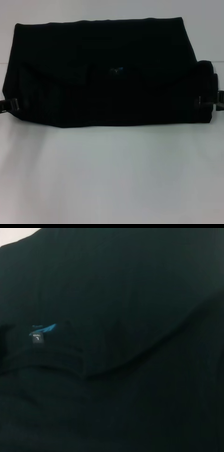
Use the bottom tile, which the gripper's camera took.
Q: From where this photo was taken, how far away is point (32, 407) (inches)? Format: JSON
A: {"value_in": 13.1}
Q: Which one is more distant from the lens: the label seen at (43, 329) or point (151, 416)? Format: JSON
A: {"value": "label seen at (43, 329)"}
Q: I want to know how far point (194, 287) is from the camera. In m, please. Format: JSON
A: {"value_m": 0.310}
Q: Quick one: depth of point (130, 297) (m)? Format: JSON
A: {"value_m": 0.349}
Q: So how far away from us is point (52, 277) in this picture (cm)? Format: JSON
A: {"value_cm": 45.9}
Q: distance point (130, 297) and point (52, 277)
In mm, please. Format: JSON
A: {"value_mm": 168}
